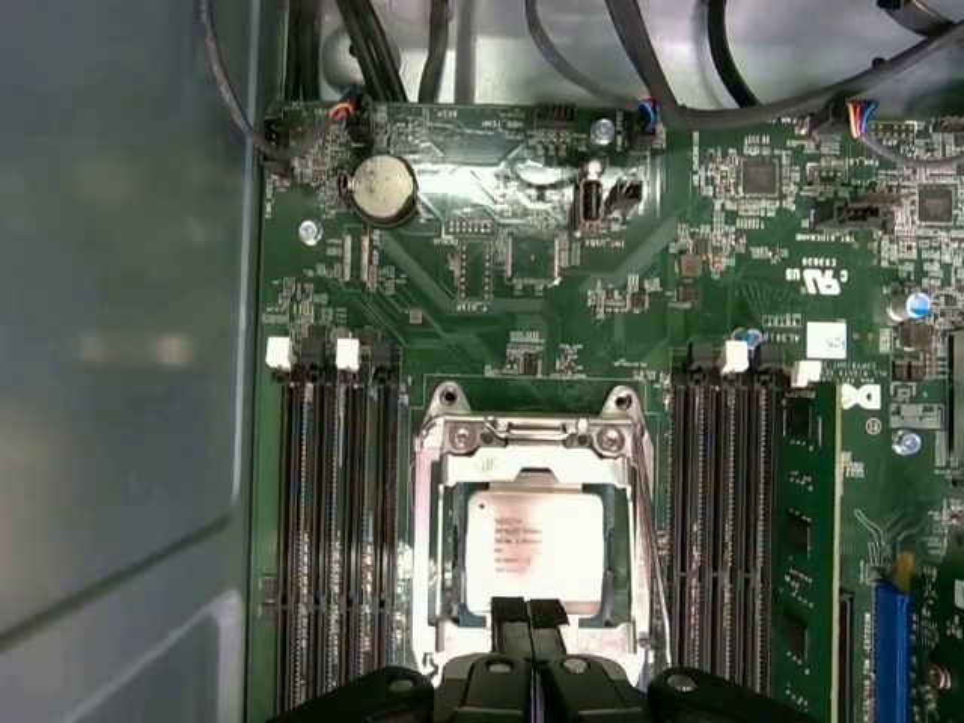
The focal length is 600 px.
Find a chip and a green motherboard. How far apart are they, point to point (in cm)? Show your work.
Chip: at (936, 199), depth ≈ 19.3 cm
Green motherboard: at (567, 259), depth ≈ 19.3 cm
Gap across the image ≈ 12.3 cm
Depth gap = 19.3 − 19.3 = 0.0 cm
Straight-line distance = √(gap across the image² + depth gap²) = √(12.3² + 0.0²) = 12.3 cm
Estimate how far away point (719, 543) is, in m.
0.188
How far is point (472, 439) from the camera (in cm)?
18.6
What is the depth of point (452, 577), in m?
0.188
